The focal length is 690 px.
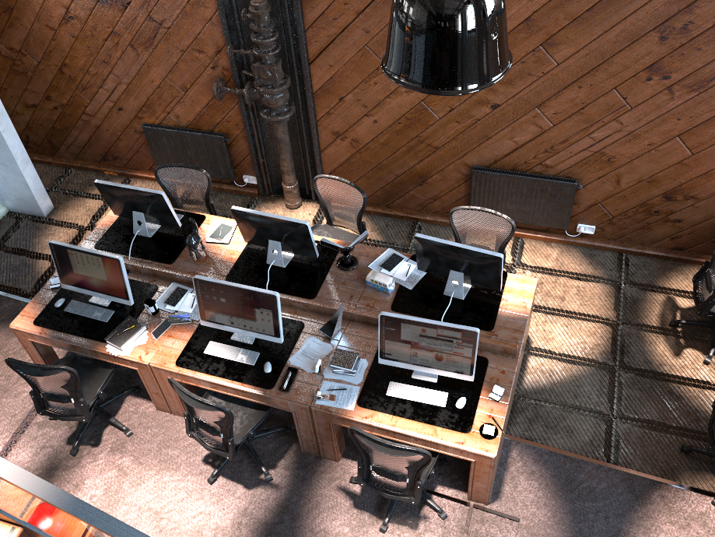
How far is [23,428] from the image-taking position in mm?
5935

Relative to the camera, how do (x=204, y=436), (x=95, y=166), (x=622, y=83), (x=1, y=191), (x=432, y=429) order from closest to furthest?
(x=432, y=429)
(x=204, y=436)
(x=622, y=83)
(x=1, y=191)
(x=95, y=166)

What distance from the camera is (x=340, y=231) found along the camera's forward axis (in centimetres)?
679

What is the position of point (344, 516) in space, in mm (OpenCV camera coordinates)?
(-100, 1875, 5207)

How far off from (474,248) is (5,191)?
556 centimetres

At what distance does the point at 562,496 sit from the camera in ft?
17.1

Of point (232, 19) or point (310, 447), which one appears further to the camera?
point (232, 19)

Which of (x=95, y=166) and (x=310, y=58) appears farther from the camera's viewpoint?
(x=95, y=166)

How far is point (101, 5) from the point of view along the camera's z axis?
681 cm

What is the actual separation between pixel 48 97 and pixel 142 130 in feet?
3.83

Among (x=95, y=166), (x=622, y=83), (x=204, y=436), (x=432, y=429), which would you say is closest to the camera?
(x=432, y=429)

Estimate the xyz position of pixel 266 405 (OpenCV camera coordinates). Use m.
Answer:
(-0.69, 1.04, 5.24)

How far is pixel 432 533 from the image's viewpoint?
5066 mm

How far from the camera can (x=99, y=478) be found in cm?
556

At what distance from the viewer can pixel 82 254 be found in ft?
18.4

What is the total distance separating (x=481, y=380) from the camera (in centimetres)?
510

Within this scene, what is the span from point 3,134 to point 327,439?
4.74 m

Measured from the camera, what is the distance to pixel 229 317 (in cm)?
539

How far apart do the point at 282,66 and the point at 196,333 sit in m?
2.94

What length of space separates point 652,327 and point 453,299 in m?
2.01

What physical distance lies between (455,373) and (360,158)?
117 inches

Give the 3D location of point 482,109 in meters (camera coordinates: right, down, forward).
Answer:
(1.15, -1.46, 6.34)
